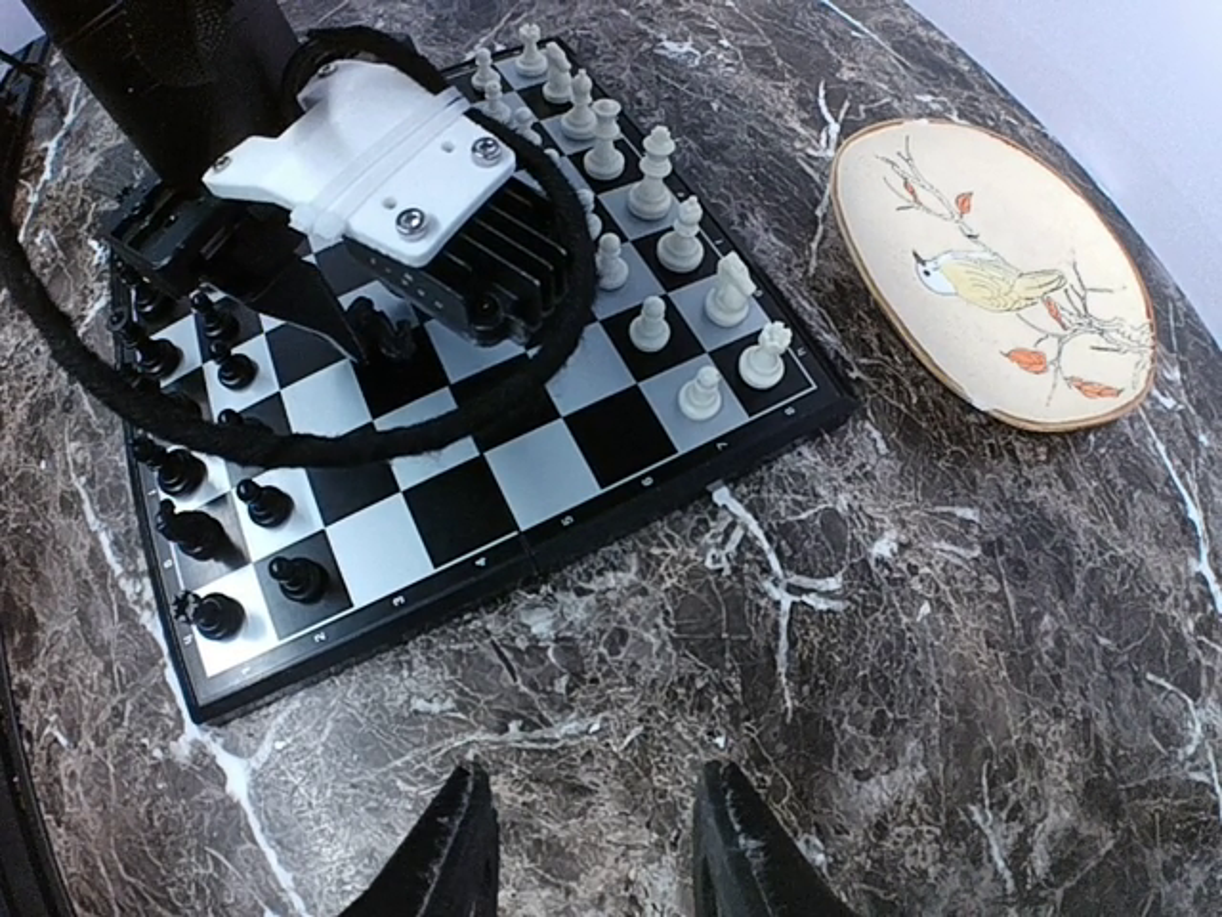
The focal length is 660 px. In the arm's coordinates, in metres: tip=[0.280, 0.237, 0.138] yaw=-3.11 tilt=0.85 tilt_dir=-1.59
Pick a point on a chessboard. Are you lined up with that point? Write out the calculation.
Chessboard: pixel (417, 539)
Going straight down, the gripper lands at: (580, 754)
Offset right in the picture ≈ -0.057 m
Offset up in the picture ≈ 0.073 m
Picture right, in the arm's axes = (cos(yaw), sin(yaw)) = (cos(-3.11), sin(-3.11)) = (-1.000, -0.032)
Picture up, in the arm's axes = (-sin(yaw), cos(yaw)) = (0.032, -1.000)
Move = offset right * picture right + offset up * picture up = -0.057 * (-1.000, -0.032) + 0.073 * (0.032, -1.000) = (0.059, -0.071) m
New position = tip + move = (0.280, 0.237) + (0.059, -0.071) = (0.339, 0.166) m
Length of the move = sqrt(0.059^2 + (-0.071)^2) = 0.092 m
Lined up (within 0.02 m)? 0.092 >= 0.02, so no
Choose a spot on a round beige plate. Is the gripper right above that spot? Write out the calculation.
Round beige plate: pixel (990, 262)
Going straight down, the gripper lands at: (580, 754)
Offset right in the picture ≈ 0.210 m
Offset up in the picture ≈ 0.214 m
Picture right, in the arm's axes = (cos(yaw), sin(yaw)) = (cos(-3.11), sin(-3.11)) = (-1.000, -0.032)
Picture up, in the arm's axes = (-sin(yaw), cos(yaw)) = (0.032, -1.000)
Move = offset right * picture right + offset up * picture up = 0.210 * (-1.000, -0.032) + 0.214 * (0.032, -1.000) = (-0.203, -0.221) m
New position = tip + move = (0.280, 0.237) + (-0.203, -0.221) = (0.077, 0.016) m
Length of the move = sqrt((-0.203)^2 + (-0.221)^2) = 0.300 m
Lined up (within 0.02 m)? 0.300 >= 0.02, so no
